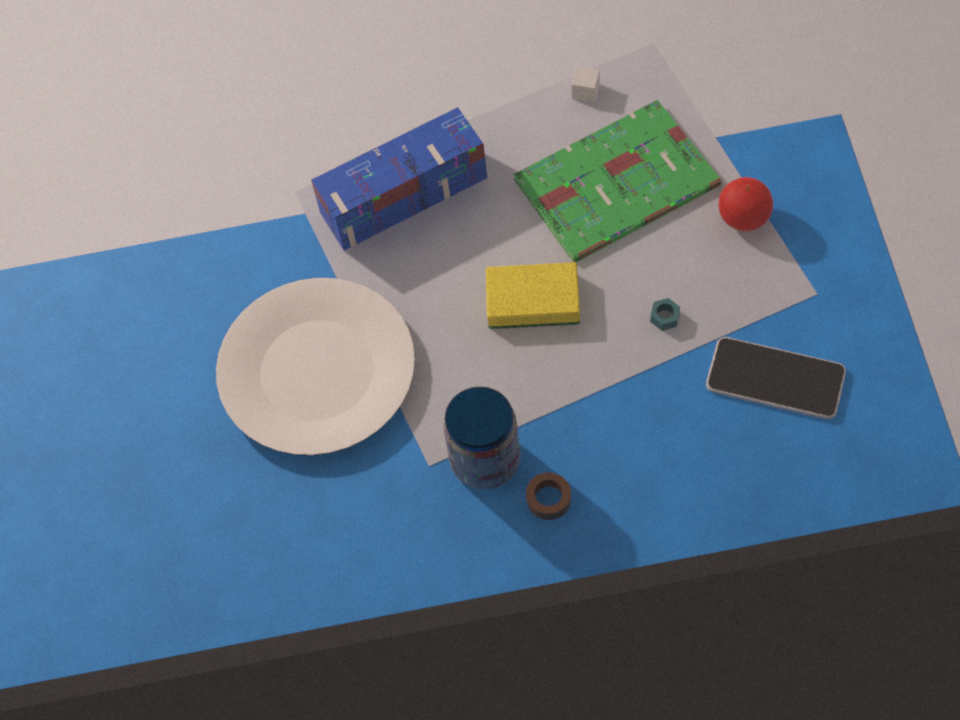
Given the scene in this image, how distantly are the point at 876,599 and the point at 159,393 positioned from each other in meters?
0.886

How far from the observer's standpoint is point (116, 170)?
3330 millimetres

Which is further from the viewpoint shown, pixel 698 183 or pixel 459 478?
pixel 698 183

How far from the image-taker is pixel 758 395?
196.6 centimetres

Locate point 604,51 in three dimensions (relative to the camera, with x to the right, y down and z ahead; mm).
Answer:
(247, -612, 3385)

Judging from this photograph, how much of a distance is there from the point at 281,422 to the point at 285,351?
0.317ft

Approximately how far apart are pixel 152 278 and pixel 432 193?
362 millimetres

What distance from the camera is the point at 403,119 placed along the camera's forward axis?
334.0cm

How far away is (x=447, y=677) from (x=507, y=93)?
195.0cm

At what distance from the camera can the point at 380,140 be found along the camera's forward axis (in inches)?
130.73

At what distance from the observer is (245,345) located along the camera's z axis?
6.686 ft

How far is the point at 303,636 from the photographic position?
4.818 ft

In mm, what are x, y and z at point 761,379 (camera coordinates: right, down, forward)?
(326, 23, 1976)

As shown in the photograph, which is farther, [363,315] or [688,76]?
[688,76]

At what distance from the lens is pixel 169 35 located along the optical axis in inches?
136.98

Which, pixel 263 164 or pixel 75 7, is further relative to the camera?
pixel 75 7

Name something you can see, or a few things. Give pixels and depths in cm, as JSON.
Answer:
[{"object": "book", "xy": [616, 180], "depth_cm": 211.4}, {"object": "box", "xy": [400, 178], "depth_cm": 205.9}]

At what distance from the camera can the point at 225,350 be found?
6.658ft
